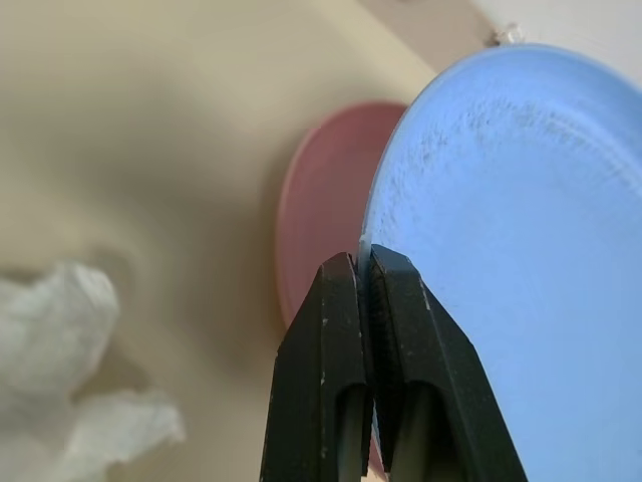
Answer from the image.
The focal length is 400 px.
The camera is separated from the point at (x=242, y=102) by 197 millimetres.
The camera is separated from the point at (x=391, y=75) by 289 millimetres.
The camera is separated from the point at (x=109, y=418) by 111 millimetres.
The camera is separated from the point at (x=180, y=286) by 143 millimetres.
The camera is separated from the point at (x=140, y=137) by 161 millimetres.
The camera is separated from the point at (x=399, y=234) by 119 millimetres.
